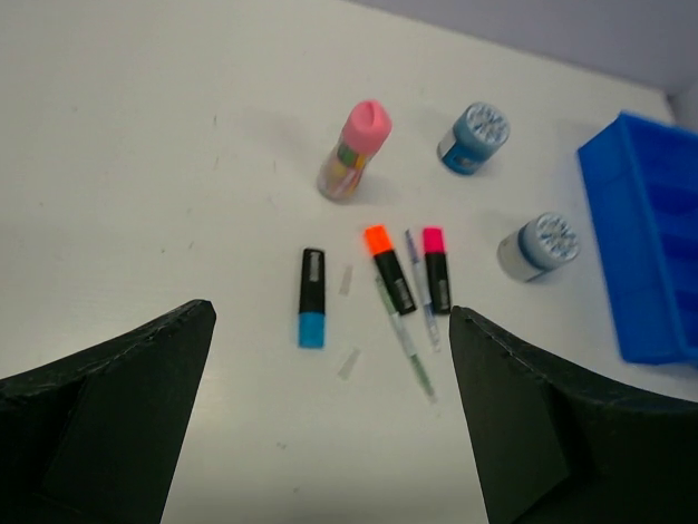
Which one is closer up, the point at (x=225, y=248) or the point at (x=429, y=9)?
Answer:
the point at (x=225, y=248)
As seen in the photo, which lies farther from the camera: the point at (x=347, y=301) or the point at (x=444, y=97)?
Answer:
the point at (x=444, y=97)
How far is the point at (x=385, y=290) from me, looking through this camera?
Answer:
about 48.6 centimetres
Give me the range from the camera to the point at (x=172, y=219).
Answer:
about 44.2 centimetres
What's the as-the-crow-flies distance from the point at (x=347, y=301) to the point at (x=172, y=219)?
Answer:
about 19.9 centimetres
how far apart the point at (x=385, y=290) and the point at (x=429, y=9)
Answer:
about 46.4 centimetres
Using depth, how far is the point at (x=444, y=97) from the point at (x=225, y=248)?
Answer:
about 39.4 centimetres
